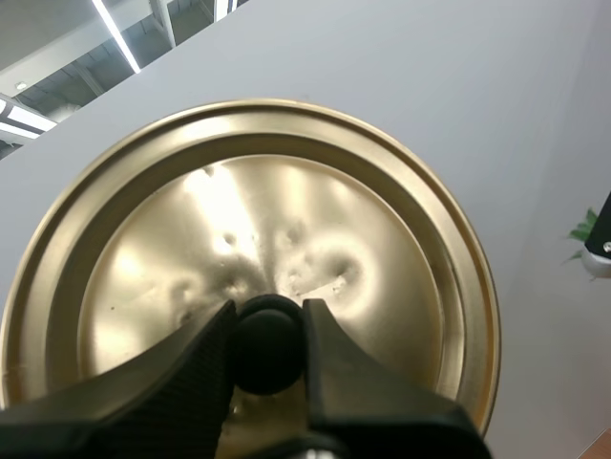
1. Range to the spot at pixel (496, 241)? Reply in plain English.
About 488 millimetres.
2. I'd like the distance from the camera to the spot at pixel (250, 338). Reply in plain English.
I'd say 117 millimetres.
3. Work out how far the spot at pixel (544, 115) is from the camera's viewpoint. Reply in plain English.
It's 485 millimetres away.
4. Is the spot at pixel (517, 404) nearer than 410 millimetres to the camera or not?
No
